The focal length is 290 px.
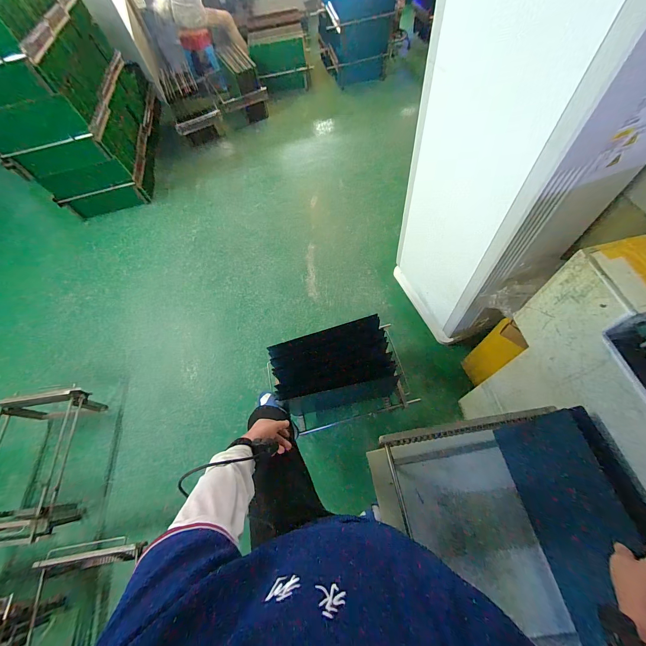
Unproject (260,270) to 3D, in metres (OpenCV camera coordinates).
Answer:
(-0.446, -0.376, 2.055)

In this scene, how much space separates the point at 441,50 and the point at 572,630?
5.263ft

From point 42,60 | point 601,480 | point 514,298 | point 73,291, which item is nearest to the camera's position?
point 601,480

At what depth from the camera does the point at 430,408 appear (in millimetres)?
1549

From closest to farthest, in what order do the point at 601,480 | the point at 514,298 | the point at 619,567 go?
1. the point at 619,567
2. the point at 601,480
3. the point at 514,298

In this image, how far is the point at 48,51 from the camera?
5.742ft

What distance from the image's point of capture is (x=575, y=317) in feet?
1.898

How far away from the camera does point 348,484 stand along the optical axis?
54.96 inches

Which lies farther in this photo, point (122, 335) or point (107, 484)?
point (122, 335)

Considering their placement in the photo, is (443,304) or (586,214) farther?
(443,304)

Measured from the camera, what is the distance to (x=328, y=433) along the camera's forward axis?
1486 millimetres

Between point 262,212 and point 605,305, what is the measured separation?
7.472 ft

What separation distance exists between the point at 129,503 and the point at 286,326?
3.998 feet

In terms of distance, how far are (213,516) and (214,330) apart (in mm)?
1623

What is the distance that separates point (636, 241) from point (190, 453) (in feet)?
6.064

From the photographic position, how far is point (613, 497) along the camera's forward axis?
510mm

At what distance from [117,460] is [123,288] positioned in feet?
4.030

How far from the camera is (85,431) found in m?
1.552

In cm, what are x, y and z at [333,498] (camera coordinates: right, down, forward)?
(4.9, 84.5, 138.2)

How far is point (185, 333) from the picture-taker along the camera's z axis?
190.3 centimetres

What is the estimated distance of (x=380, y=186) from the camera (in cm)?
245.1

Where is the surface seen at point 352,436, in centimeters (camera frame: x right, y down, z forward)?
(15.1, 58.3, 147.0)

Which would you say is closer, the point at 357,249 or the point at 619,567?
the point at 619,567
